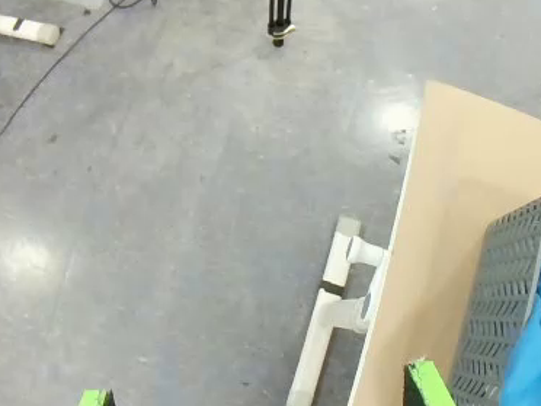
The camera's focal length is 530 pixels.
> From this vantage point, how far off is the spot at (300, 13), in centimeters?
149.7cm.
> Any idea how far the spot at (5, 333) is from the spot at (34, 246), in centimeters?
25.5cm.
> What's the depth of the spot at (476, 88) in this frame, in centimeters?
148.7cm.
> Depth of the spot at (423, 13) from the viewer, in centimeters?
152.4cm.
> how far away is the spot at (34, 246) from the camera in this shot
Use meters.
1.329m.
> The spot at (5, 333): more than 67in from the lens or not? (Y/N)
N.
